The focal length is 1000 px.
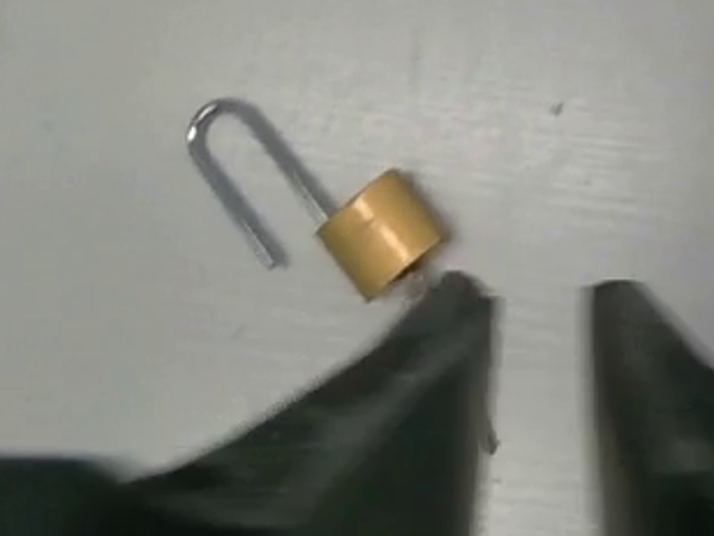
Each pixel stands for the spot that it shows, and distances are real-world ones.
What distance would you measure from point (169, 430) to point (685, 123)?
180 mm

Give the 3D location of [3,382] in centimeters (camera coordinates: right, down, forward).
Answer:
(-10.7, 3.4, 34.1)

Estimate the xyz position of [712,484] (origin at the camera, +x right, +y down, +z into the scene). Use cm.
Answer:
(3.0, 1.8, 8.2)

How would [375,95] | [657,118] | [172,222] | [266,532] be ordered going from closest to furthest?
1. [266,532]
2. [657,118]
3. [375,95]
4. [172,222]

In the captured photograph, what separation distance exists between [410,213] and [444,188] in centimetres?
1.5

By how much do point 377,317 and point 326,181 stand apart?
0.616 ft

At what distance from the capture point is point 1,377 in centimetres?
34.1

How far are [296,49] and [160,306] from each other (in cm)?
8.8

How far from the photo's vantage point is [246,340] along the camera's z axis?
1.031ft

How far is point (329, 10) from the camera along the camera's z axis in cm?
30.0

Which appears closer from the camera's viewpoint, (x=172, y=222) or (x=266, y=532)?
(x=266, y=532)

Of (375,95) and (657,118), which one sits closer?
(657,118)

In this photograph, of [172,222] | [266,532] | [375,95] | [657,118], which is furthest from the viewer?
[172,222]

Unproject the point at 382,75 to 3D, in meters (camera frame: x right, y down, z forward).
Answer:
(0.008, -0.057, 0.296)

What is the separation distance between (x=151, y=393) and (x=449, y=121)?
124mm

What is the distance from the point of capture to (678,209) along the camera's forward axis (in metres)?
0.270

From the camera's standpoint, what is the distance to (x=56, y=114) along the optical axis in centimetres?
33.0

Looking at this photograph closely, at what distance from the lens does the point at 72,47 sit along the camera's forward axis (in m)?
0.327

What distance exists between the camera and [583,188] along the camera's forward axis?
0.278 m

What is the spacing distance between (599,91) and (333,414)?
20.3 cm

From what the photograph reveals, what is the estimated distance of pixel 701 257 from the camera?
26.9cm

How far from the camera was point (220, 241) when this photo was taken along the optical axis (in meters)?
0.315

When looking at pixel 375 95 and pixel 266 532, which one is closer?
pixel 266 532
